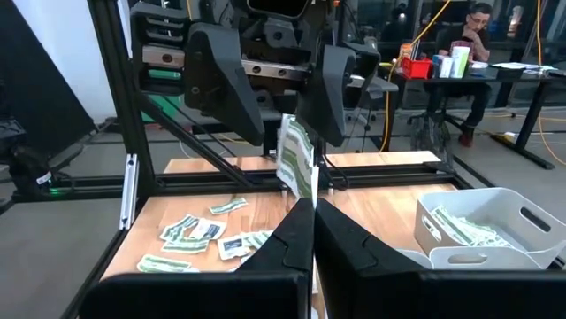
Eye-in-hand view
Comparing the spot at (x=206, y=76) with the spot at (x=26, y=260), the object at greater depth is the spot at (x=26, y=260).
The range from the camera to the spot at (x=375, y=183) is 69 cm.
The depth of the spot at (x=340, y=62) is 21 cm.
Comparing how far the spot at (x=367, y=116) and the spot at (x=133, y=155) are from the camera, the nearer is the spot at (x=133, y=155).
The estimated depth of the spot at (x=187, y=73) from the camera is 18 cm.
